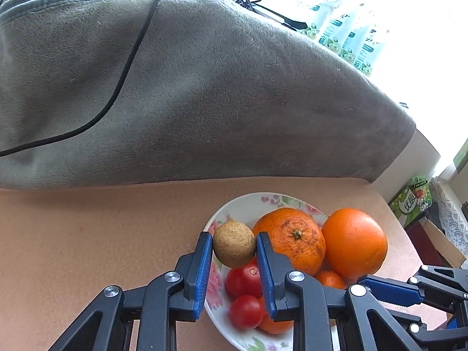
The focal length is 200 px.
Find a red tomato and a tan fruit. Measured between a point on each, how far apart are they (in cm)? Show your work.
Red tomato: at (246, 311), depth: about 11.7 cm
Tan fruit: at (233, 240), depth: about 11.2 cm
Difference in the image plane: about 5.3 cm
Depth difference = 11.7 - 11.2 = 0.5 cm
Distance = sqrt(difference in the image plane^2 + depth difference^2) = sqrt(5.3^2 + 0.5^2) = 5.3 cm
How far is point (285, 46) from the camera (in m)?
0.138
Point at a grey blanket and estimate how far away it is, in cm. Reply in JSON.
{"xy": [224, 93], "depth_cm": 14.6}
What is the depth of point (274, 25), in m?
0.132
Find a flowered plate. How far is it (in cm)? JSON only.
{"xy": [267, 349], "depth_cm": 11.3}
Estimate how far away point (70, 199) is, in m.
0.160
